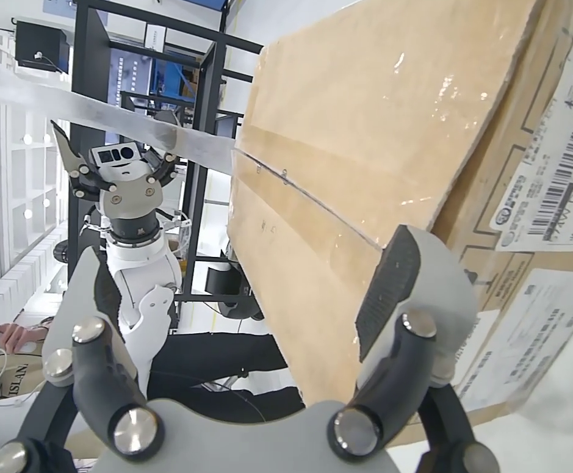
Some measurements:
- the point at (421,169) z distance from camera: 0.120 m
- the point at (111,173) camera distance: 0.317 m
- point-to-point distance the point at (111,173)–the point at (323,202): 0.271 m
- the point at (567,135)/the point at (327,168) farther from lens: The point at (327,168)
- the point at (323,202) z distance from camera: 0.168 m
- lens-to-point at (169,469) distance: 0.057 m
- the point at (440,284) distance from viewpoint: 0.077 m
